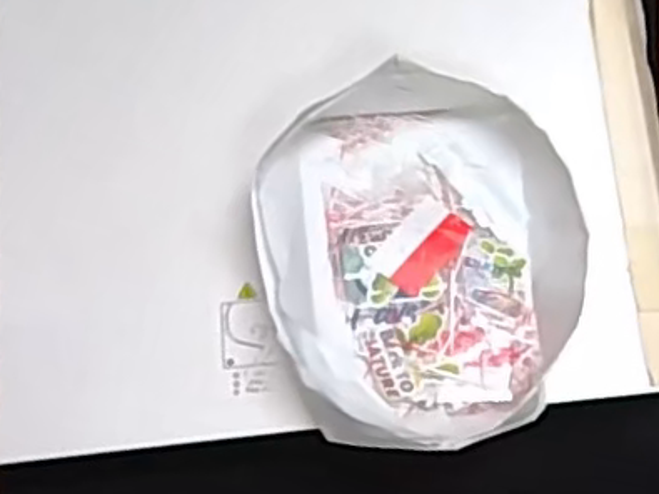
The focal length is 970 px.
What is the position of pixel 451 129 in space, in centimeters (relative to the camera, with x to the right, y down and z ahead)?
(6.9, -6.7, 54.8)

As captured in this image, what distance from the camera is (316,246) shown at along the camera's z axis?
0.529 metres

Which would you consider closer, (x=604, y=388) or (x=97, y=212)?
(x=604, y=388)

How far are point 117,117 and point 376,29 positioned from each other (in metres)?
0.158

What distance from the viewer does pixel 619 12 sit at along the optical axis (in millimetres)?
566

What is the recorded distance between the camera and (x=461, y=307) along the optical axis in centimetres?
51.4

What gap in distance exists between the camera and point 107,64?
22.97 inches

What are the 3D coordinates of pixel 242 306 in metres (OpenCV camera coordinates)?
(-0.047, 0.032, 0.536)

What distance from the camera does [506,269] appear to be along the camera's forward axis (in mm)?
517

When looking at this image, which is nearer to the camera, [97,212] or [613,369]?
[613,369]

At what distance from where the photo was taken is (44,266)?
55.5 centimetres

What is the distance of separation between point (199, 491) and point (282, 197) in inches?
9.72

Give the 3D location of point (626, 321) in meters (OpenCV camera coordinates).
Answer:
(0.161, 0.040, 0.514)

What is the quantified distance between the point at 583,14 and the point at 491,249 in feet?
0.523

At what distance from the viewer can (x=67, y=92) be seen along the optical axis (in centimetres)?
58.1

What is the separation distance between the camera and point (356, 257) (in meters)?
0.516

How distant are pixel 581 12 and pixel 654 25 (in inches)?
7.92

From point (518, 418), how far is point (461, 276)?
0.081m

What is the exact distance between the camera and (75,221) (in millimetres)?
560

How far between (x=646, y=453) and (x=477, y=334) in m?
0.178

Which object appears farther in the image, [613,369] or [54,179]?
[54,179]
